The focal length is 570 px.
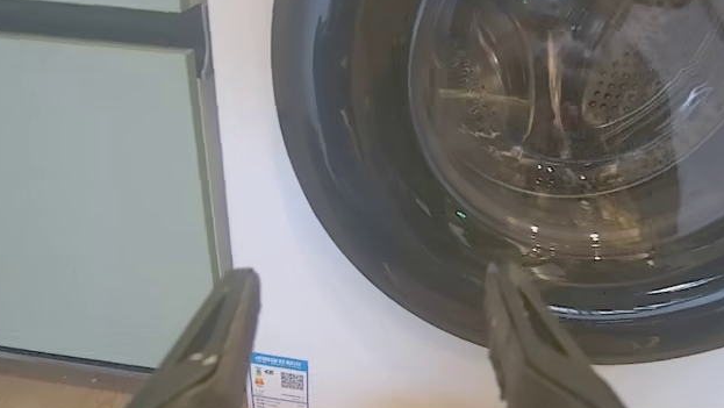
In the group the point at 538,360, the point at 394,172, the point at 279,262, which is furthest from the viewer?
the point at 279,262

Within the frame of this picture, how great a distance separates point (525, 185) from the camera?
468 millimetres

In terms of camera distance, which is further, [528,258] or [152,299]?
[152,299]

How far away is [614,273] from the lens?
456 millimetres

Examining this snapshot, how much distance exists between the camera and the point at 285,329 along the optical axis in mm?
569

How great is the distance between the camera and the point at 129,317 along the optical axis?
0.608 metres

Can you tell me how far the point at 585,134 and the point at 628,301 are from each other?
0.467 feet

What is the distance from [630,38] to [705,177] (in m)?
0.127

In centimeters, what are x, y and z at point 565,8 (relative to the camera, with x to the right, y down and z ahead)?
(14.4, -13.8, 39.6)

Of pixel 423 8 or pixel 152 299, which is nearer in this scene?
pixel 423 8

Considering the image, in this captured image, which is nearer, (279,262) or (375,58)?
(375,58)

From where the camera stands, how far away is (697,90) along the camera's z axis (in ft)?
1.339

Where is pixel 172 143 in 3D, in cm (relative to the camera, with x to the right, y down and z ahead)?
(-15.6, -5.0, 48.0)

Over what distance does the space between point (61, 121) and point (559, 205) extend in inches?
16.60

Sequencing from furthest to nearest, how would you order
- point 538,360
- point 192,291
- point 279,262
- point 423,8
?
1. point 192,291
2. point 279,262
3. point 423,8
4. point 538,360

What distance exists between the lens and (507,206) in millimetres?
470

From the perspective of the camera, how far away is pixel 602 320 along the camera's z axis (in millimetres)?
463

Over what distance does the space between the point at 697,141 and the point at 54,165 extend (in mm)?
537

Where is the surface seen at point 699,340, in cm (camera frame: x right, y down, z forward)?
(27.6, 11.1, 44.8)

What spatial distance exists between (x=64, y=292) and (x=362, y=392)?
1.074ft

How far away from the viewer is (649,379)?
21.06 inches

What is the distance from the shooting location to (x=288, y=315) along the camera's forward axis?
0.558 metres

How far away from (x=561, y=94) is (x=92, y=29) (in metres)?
0.359
